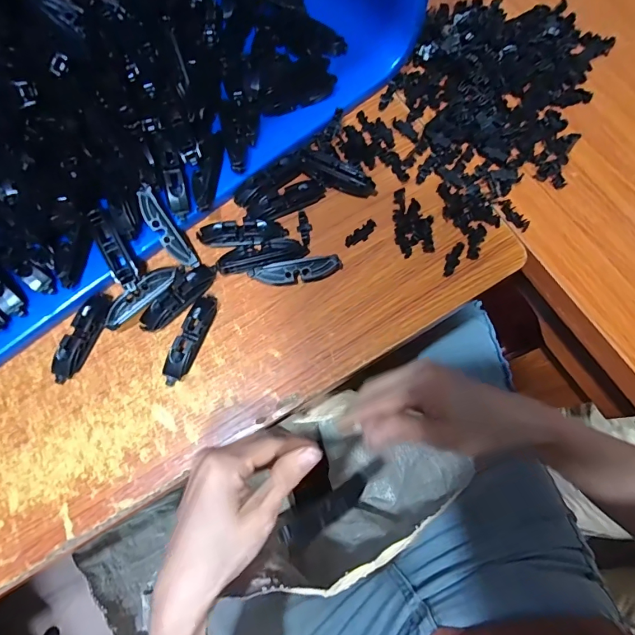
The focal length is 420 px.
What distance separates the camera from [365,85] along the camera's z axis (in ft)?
1.42

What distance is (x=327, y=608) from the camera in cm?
43.5

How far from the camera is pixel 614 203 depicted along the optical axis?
0.41 meters

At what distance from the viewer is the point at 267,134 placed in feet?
1.34

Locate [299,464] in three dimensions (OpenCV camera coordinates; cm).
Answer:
(-1.2, 9.3, 26.5)

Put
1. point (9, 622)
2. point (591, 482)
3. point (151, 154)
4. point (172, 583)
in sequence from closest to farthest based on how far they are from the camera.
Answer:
point (172, 583)
point (591, 482)
point (151, 154)
point (9, 622)

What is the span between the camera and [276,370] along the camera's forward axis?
35.9cm

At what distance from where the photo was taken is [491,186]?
407mm

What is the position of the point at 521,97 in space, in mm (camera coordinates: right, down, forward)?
(215, -233, 441)

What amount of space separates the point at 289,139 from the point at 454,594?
450 millimetres

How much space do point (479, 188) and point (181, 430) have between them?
35.5 cm

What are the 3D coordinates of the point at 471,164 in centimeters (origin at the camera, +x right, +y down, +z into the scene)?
(15.4, -15.3, 41.8)

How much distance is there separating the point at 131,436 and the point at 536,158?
18.16 inches

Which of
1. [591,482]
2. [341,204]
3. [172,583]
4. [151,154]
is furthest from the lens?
[341,204]

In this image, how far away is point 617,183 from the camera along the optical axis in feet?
1.38

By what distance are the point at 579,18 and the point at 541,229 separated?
0.914 ft

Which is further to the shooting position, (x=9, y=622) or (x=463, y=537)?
(x=9, y=622)

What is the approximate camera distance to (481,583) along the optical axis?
0.37 metres

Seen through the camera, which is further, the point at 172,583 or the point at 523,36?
the point at 523,36

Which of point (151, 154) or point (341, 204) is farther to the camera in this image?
point (341, 204)

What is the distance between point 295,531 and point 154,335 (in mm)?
392

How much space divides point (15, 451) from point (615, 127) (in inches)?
25.34

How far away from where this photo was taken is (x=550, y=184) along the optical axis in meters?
0.41
